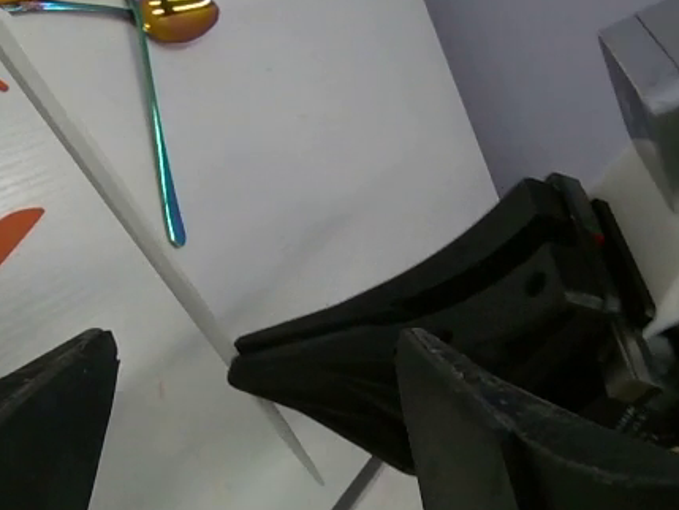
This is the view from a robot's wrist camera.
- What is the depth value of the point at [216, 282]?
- 364mm, roughly.
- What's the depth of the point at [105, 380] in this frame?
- Maybe 139mm.
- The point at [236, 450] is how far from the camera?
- 349mm, roughly.
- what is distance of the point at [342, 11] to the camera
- Roughly 546mm from the viewpoint.
